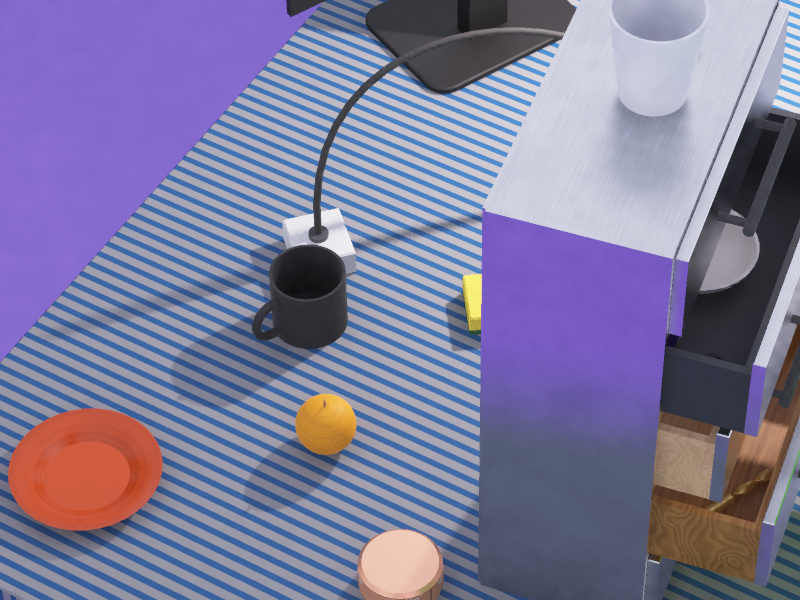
Would you mind estimating how wide the mug @ (305, 298) is?
(A) 0.3 feet
(B) 1.0 feet
(C) 0.5 feet
(D) 0.1 feet
A
Would you mind estimating how wide the plate @ (85, 469) is?
(A) 0.5 feet
(B) 0.7 feet
A
Distance from the mug @ (305, 298) to the can @ (400, 567)?
(A) 1.3 feet
(B) 2.0 feet
(C) 0.8 feet
(D) 0.5 feet
A
i need the depth for the can
(A) 8.9 feet
(B) 5.2 feet
A
